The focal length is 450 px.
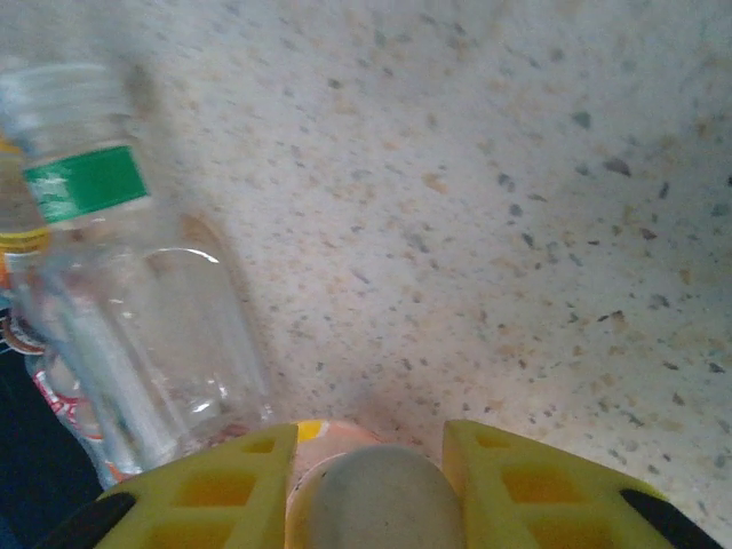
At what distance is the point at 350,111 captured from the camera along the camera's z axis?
107 millimetres

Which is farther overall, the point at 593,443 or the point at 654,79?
the point at 593,443

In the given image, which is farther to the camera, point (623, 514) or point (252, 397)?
point (252, 397)

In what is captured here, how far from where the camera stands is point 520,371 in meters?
0.11

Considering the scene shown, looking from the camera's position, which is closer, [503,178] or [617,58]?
[617,58]

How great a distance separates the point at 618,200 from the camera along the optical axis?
0.248ft

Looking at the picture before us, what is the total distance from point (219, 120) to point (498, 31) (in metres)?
0.10

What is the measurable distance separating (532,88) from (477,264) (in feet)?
0.13

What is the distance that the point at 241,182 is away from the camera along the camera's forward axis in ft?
0.50

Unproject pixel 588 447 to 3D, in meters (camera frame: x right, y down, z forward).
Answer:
(0.051, 0.039, 0.102)

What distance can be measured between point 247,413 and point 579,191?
162mm

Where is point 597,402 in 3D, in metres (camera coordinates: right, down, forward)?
(0.049, 0.026, 0.095)

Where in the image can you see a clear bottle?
(127, 310)

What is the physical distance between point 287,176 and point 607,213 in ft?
0.29

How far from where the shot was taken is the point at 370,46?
0.314ft

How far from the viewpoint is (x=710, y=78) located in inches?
2.41

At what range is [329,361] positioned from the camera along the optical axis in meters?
0.16

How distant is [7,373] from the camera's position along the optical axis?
0.72 m
